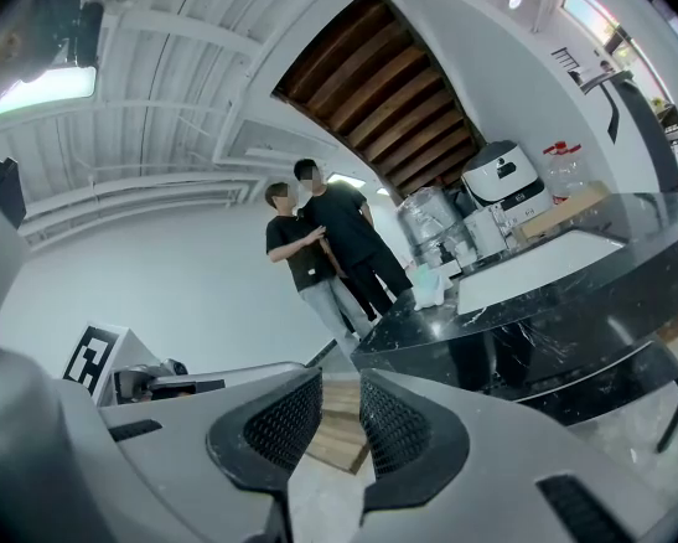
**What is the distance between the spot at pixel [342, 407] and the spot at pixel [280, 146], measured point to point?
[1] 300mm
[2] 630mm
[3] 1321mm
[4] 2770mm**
4

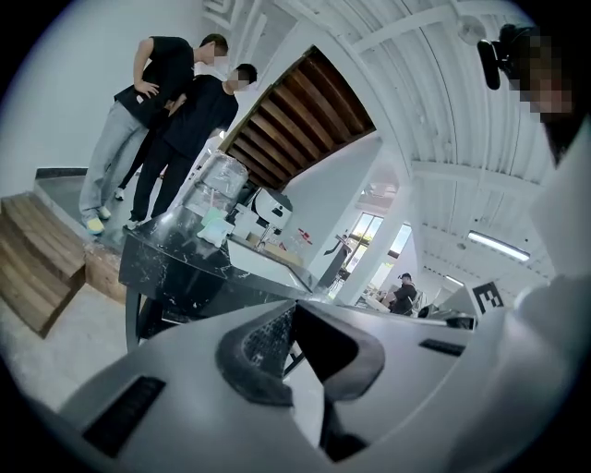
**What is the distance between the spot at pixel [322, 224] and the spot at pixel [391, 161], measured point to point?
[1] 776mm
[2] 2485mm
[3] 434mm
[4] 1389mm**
4

